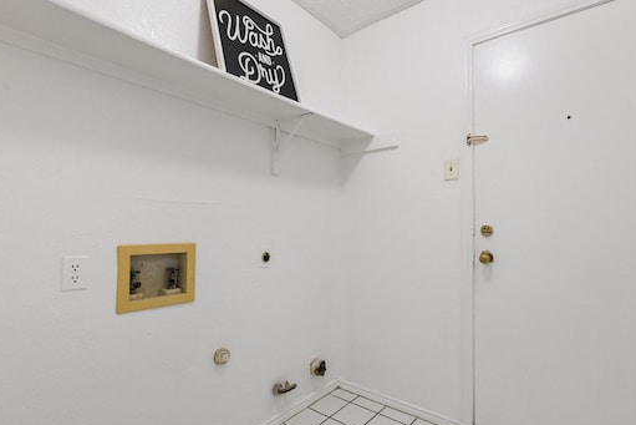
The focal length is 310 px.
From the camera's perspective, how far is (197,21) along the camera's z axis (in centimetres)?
149

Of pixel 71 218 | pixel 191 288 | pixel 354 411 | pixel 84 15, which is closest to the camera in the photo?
pixel 84 15

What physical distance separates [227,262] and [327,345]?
3.20 ft

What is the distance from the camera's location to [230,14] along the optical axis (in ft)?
5.19

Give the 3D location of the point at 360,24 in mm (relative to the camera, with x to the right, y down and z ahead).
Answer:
(299, -1273, 2152)

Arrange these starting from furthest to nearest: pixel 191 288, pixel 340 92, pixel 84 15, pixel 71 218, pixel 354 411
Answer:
pixel 340 92 → pixel 354 411 → pixel 191 288 → pixel 71 218 → pixel 84 15

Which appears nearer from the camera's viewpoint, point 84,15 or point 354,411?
point 84,15

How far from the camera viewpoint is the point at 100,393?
116cm

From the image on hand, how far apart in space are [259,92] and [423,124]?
3.21 ft

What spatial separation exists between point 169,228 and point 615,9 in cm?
211

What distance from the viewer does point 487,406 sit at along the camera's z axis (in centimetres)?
150

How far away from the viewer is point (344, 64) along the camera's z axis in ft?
7.51

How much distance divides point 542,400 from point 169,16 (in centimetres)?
240

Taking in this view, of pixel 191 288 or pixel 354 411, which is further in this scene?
pixel 354 411

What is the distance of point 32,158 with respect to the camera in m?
1.08

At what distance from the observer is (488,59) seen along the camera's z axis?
1.59 meters

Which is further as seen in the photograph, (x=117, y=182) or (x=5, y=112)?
(x=117, y=182)

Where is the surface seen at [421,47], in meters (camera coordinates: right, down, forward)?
(0.63, -0.99, 1.87)

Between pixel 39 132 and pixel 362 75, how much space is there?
69.0 inches

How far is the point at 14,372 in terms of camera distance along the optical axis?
1014mm

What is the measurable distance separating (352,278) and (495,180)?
1.10 m

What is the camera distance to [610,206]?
1.23 m

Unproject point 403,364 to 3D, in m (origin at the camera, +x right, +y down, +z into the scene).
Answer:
(0.54, 0.94, 1.83)
